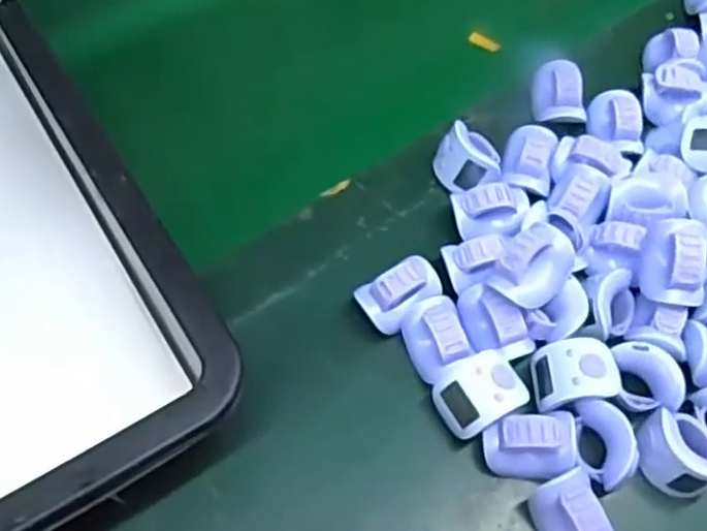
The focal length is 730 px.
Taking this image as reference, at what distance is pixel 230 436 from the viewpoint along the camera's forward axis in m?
0.362

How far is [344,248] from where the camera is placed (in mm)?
407

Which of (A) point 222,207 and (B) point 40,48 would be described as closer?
(B) point 40,48

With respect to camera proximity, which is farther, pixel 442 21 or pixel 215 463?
pixel 442 21

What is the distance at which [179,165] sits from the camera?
76.4 centimetres

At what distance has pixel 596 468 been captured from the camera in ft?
1.112

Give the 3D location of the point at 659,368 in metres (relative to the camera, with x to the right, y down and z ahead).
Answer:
(0.145, 0.049, 0.349)

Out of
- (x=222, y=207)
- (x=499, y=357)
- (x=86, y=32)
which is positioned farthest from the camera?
(x=222, y=207)

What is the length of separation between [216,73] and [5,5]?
0.386 m

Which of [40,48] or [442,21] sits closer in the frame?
[40,48]

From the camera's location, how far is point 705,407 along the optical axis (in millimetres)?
349

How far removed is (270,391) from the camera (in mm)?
373

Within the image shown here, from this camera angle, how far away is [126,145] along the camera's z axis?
72.6cm

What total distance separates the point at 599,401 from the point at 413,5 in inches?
22.83

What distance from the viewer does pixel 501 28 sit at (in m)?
0.836

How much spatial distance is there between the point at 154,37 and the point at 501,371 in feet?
1.727

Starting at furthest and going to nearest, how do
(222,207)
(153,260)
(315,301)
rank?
(222,207) > (315,301) > (153,260)

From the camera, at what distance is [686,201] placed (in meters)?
0.392

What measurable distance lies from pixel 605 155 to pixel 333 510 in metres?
0.240

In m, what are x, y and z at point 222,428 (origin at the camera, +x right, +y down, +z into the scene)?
(-0.064, 0.080, 0.361)

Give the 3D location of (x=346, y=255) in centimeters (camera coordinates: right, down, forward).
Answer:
(-0.4, -0.5, 40.5)

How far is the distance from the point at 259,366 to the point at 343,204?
10.6cm

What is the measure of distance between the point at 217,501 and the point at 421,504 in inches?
3.78
